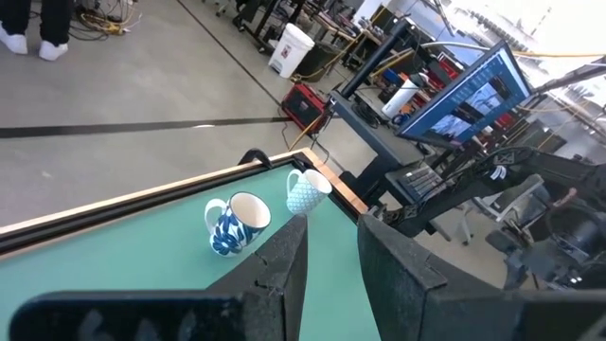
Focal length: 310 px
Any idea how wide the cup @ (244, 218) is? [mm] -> Roughly 114 millimetres.
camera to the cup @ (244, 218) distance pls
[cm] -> The camera is 53.2 centimetres from the cup @ (244, 218).
